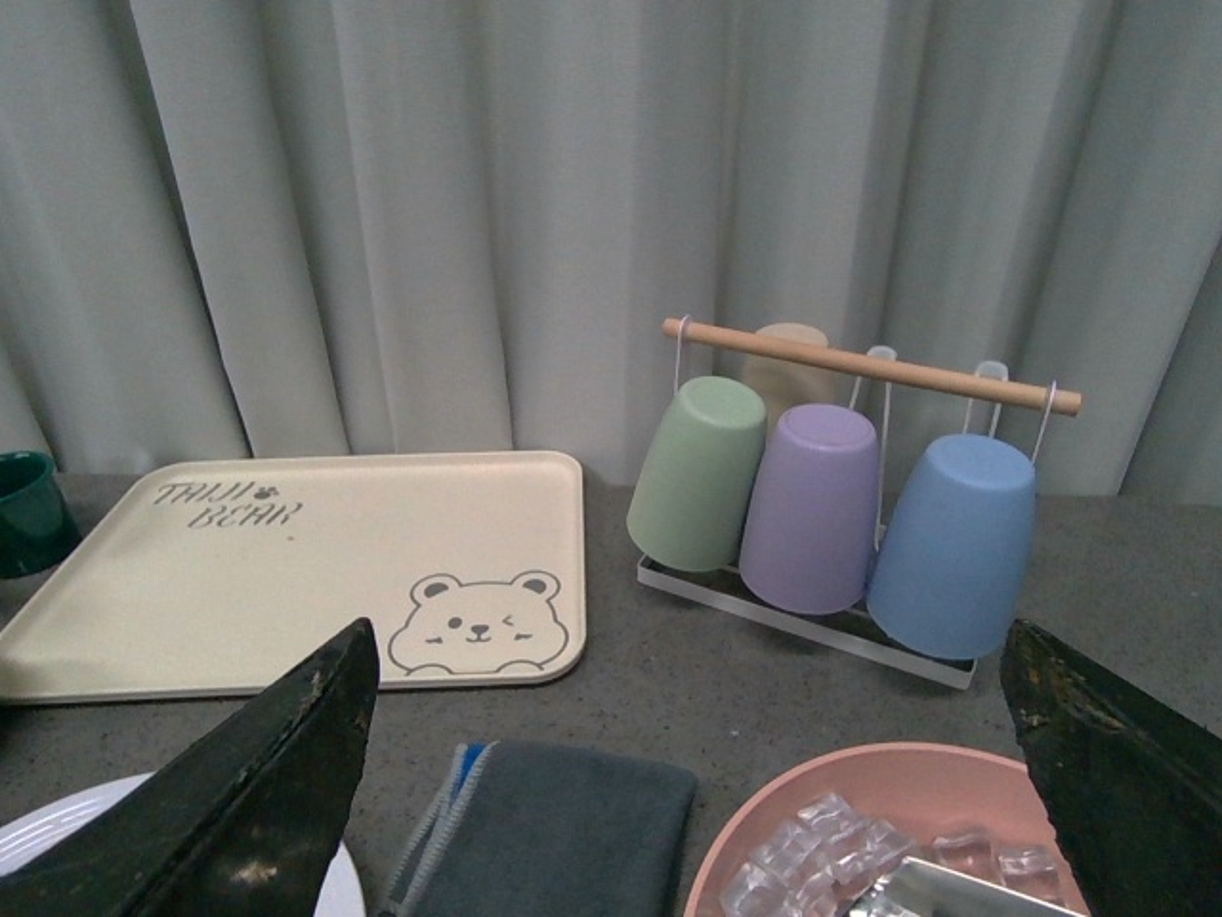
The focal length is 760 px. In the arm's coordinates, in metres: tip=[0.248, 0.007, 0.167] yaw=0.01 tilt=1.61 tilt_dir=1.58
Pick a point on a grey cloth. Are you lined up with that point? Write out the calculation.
Grey cloth: at (545, 831)
Spot straight below the gripper: below the picture
Error right in the picture ≈ -0.048 m
Error up in the picture ≈ 0.162 m
Picture right, in the arm's axes = (cos(yaw), sin(yaw)) = (cos(0.01), sin(0.01)) = (1.000, 0.010)
Picture up, in the arm's axes = (-sin(yaw), cos(yaw)) = (-0.010, 1.000)
Move = error right * picture right + error up * picture up = -0.048 * (1.000, 0.010) + 0.162 * (-0.010, 1.000) = (-0.050, 0.162) m
New position = tip + move = (0.248, 0.007) + (-0.050, 0.162) = (0.198, 0.169) m
Length of the move = sqrt((-0.050)^2 + 0.162^2) = 0.170 m
Lined up (within 0.02 m)? 0.170 >= 0.02, so no
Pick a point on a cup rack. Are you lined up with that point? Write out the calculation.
Cup rack: at (825, 356)
Spot straight below the gripper: below the picture
Error right in the picture ≈ 0.122 m
Error up in the picture ≈ 0.376 m
Picture right, in the arm's axes = (cos(yaw), sin(yaw)) = (cos(0.01), sin(0.01)) = (1.000, 0.010)
Picture up, in the arm's axes = (-sin(yaw), cos(yaw)) = (-0.010, 1.000)
Move = error right * picture right + error up * picture up = 0.122 * (1.000, 0.010) + 0.376 * (-0.010, 1.000) = (0.118, 0.377) m
New position = tip + move = (0.248, 0.007) + (0.118, 0.377) = (0.366, 0.384) m
Length of the move = sqrt(0.118^2 + 0.377^2) = 0.395 m
Lined up (within 0.02 m)? 0.395 >= 0.02, so no
